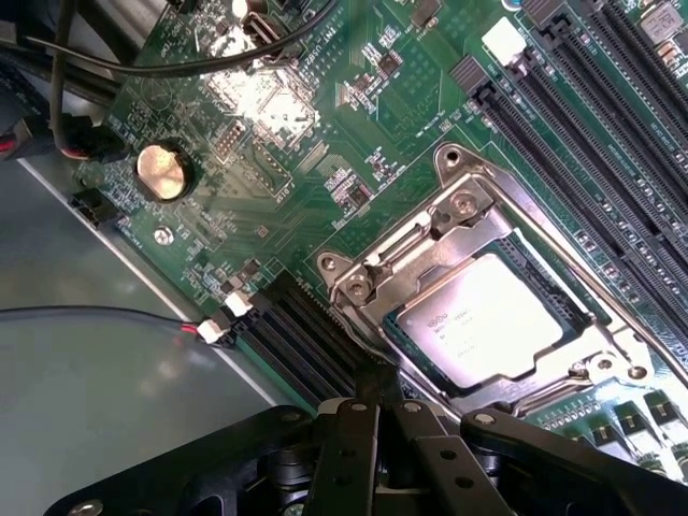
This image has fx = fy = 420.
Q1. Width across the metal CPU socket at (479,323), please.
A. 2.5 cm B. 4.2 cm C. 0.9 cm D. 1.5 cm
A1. B

